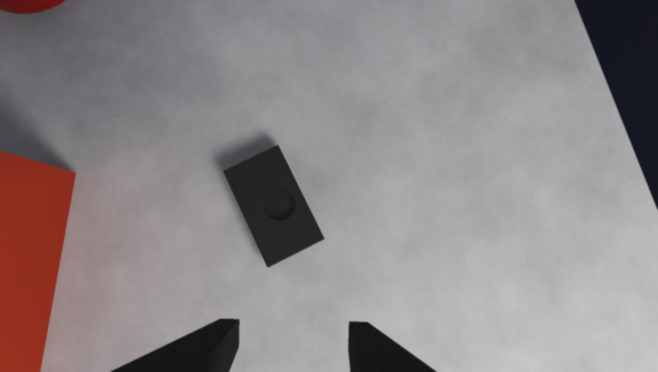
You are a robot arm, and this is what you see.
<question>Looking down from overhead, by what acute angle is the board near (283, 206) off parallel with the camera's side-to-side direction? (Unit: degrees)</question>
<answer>63</answer>
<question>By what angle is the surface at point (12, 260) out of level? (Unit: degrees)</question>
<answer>90</answer>
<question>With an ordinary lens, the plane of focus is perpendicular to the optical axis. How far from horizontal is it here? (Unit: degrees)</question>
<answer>10</answer>
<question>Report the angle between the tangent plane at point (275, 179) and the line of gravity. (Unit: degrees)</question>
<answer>90</answer>
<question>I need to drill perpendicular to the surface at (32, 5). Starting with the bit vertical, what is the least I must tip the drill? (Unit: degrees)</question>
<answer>90</answer>
